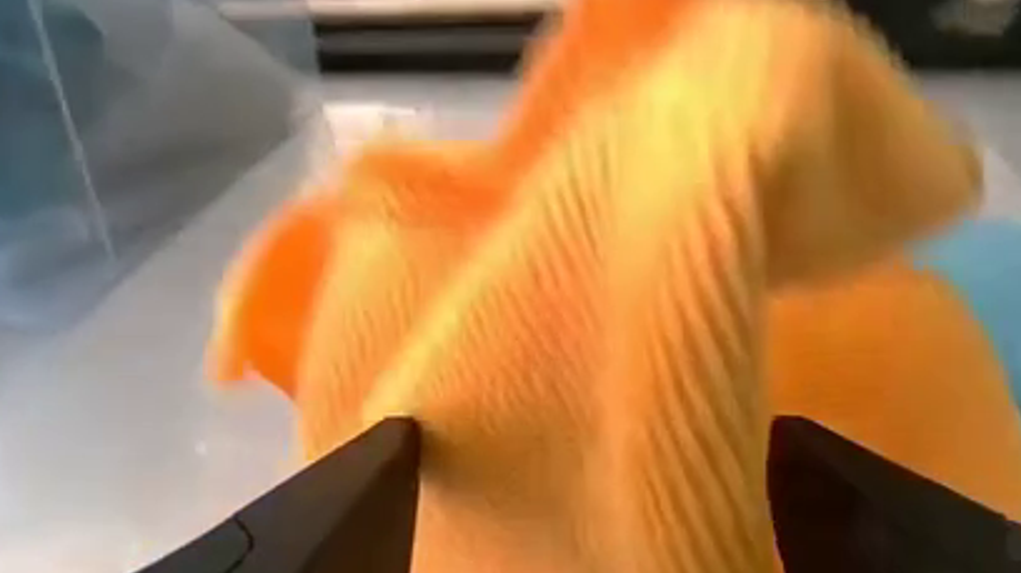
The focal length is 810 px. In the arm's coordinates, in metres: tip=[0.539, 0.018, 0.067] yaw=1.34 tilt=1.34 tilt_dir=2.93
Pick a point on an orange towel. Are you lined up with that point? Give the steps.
Orange towel: at (599, 286)
Spot straight below the gripper: (603, 459)
Gap right in the image ≈ 0.001 m
Gap up in the image ≈ -0.004 m
Image right, in the arm's axes = (cos(yaw), sin(yaw)) = (cos(1.34), sin(1.34)) = (0.229, 0.973)
Image up, in the arm's axes = (-sin(yaw), cos(yaw)) = (-0.973, 0.229)
Move = gap right × image right + gap up × image up = 0.001 × (0.229, 0.973) + (-0.004) × (-0.973, 0.229) = (0.004, 0.000) m
New position = tip + move = (0.539, 0.018) + (0.004, 0.000) = (0.543, 0.018) m
Length of the move = √(0.004² + 0.000²) = 0.004 m
Lined up (within 0.02 m)? 0.004 < 0.02, so yes
